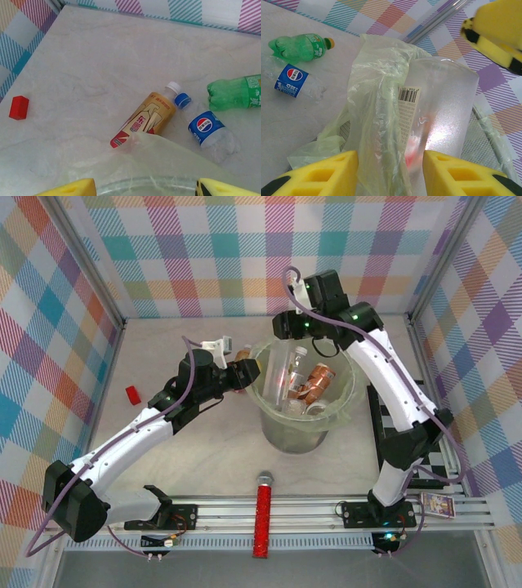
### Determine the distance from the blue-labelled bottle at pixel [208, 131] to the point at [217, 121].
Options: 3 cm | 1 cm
3 cm

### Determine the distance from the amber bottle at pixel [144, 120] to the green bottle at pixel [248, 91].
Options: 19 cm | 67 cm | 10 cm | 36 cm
19 cm

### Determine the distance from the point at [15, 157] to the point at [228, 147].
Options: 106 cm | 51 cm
51 cm

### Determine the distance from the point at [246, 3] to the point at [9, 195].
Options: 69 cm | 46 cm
69 cm

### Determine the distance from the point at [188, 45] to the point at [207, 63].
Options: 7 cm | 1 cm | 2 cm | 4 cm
7 cm

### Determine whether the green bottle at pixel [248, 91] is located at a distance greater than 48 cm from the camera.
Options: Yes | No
No

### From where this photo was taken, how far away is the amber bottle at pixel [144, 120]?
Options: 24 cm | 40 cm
40 cm

